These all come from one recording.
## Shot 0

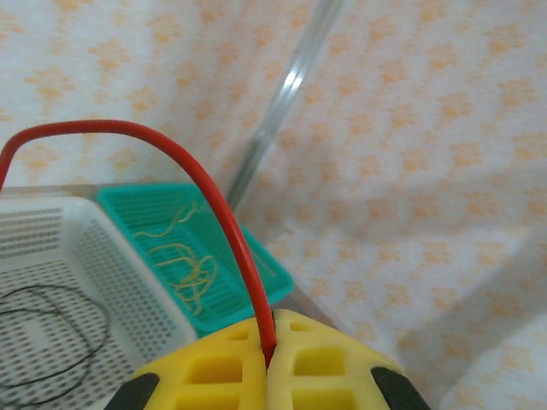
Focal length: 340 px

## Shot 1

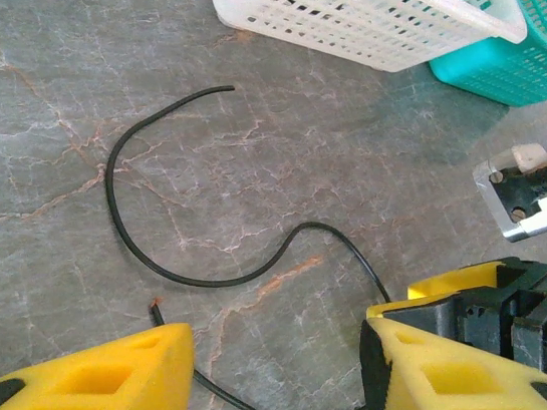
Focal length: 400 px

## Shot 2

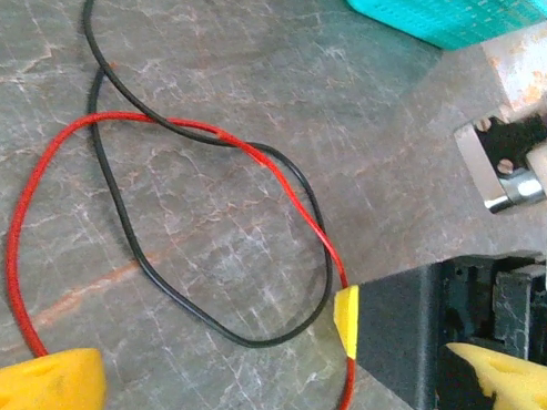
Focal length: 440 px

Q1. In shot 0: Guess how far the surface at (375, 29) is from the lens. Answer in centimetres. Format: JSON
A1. {"estimate_cm": 69.3}

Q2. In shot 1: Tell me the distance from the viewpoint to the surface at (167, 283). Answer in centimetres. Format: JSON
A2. {"estimate_cm": 19.0}

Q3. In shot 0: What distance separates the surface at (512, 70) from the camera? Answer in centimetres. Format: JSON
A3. {"estimate_cm": 56.5}

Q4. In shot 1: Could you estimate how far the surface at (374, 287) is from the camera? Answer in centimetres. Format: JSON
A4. {"estimate_cm": 26.6}

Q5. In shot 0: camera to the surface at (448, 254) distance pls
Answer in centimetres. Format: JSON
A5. {"estimate_cm": 65.1}

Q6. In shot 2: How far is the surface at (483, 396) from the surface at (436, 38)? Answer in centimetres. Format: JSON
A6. {"estimate_cm": 43.0}

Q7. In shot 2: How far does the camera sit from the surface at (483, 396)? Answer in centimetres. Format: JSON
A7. {"estimate_cm": 7.5}

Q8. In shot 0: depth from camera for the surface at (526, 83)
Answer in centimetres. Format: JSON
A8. {"estimate_cm": 55.5}

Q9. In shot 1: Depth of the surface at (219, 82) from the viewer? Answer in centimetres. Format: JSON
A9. {"estimate_cm": 25.2}

